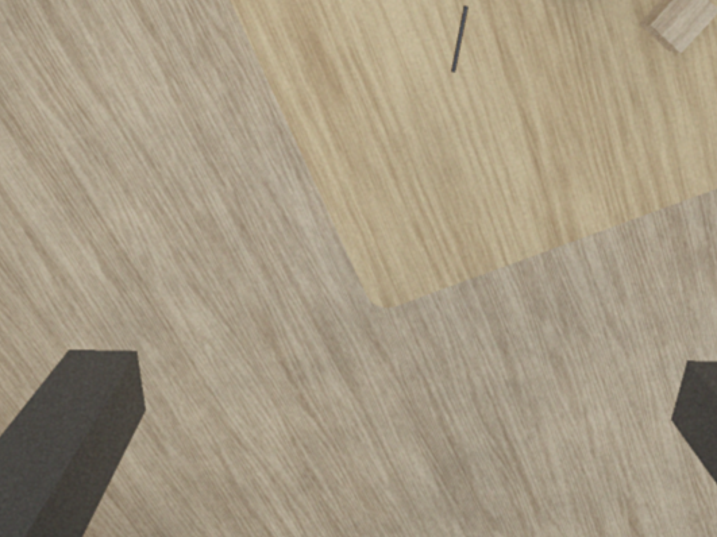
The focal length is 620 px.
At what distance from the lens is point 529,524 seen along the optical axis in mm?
568

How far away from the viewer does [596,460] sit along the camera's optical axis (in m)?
0.54

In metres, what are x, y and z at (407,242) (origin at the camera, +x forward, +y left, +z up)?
(0.457, -0.036, 0.019)

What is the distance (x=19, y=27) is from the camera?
0.40m

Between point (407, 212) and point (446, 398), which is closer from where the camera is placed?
point (407, 212)

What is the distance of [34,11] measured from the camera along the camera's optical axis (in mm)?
396

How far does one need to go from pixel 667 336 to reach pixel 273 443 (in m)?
0.33

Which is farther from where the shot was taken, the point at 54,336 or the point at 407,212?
the point at 54,336

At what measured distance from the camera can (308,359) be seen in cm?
50.0

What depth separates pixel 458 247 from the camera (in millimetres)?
459

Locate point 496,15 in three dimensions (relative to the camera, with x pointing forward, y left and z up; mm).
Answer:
(394, -88, 162)

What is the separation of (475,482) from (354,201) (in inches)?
10.98

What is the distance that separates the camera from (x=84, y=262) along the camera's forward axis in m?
0.47

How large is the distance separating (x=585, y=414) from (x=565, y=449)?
0.04 m

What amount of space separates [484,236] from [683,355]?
19.3 cm

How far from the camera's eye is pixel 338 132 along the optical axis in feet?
1.40
